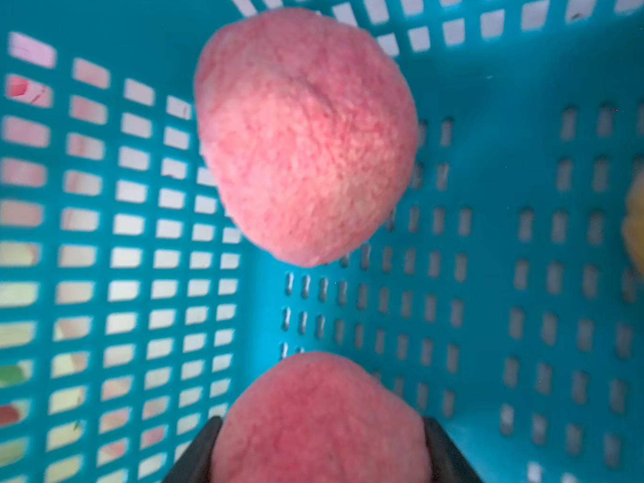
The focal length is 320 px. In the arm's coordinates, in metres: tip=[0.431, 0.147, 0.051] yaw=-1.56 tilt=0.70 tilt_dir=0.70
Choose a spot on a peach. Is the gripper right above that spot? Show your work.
Peach: at (320, 463)
Where the gripper would land: (322, 435)
Error right in the image: about 0.012 m
Error up in the image: about 0.007 m (measured in the arm's xy plane; from this camera angle, the point appears below the landing spot)
Image right, in the arm's axes = (cos(yaw), sin(yaw)) = (cos(-1.56), sin(-1.56)) = (0.011, -1.000)
Image up, in the arm's axes = (-sin(yaw), cos(yaw)) = (1.000, 0.011)
Move = error right * image right + error up * image up = 0.012 * (0.011, -1.000) + 0.007 * (1.000, 0.011) = (0.007, -0.012) m
Goal = tip + move = (0.431, 0.147) + (0.007, -0.012) = (0.438, 0.135) m
Distance to move = sqrt(0.007^2 + (-0.012)^2) = 0.014 m
Lined up (within 0.02 m)? 0.014 < 0.02, so yes
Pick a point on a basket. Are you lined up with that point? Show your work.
Basket: at (552, 316)
Where the gripper would land: (322, 435)
Error right in the image: about 0.061 m
Error up in the image: about 0.033 m
Image right, in the arm's axes = (cos(yaw), sin(yaw)) = (cos(-1.56), sin(-1.56)) = (0.011, -1.000)
Image up, in the arm's axes = (-sin(yaw), cos(yaw)) = (1.000, 0.011)
Move = error right * image right + error up * image up = 0.061 * (0.011, -1.000) + 0.033 * (1.000, 0.011) = (0.034, -0.061) m
Goal = tip + move = (0.431, 0.147) + (0.034, -0.061) = (0.465, 0.086) m
Distance to move = sqrt(0.034^2 + (-0.061)^2) = 0.070 m
Lined up (within 0.02 m)? 0.070 >= 0.02, so no
